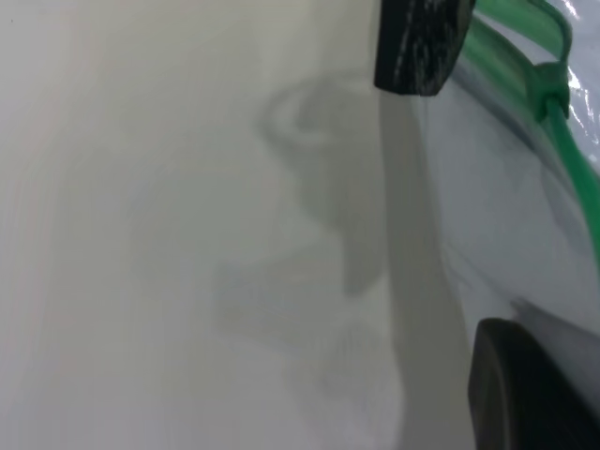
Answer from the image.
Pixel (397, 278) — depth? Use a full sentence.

The z-distance from the camera to pixel (397, 278) is 24.3 centimeters.

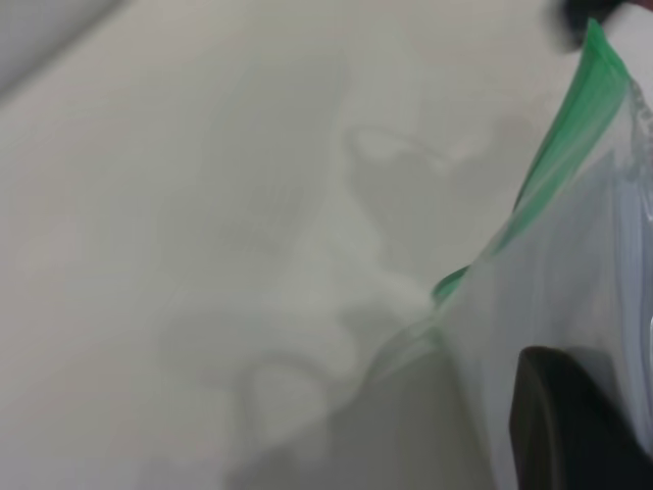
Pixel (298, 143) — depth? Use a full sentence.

The z-distance from the camera to pixel (298, 143) is 38.0 centimeters.

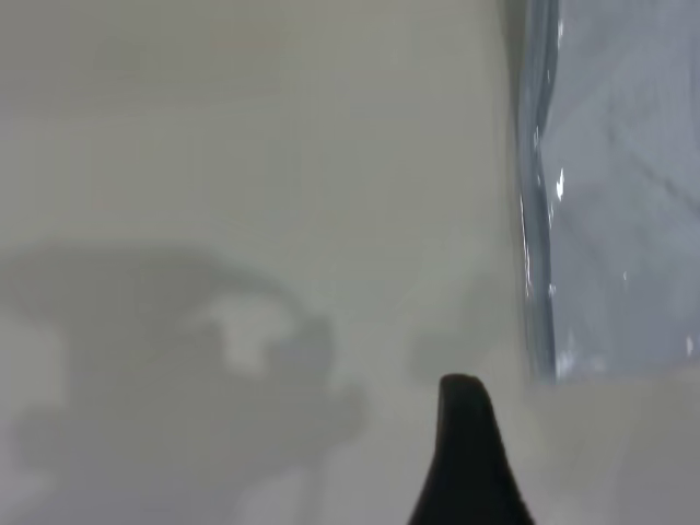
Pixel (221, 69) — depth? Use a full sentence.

The z-distance from the camera to pixel (221, 69) is 32.2 centimeters.

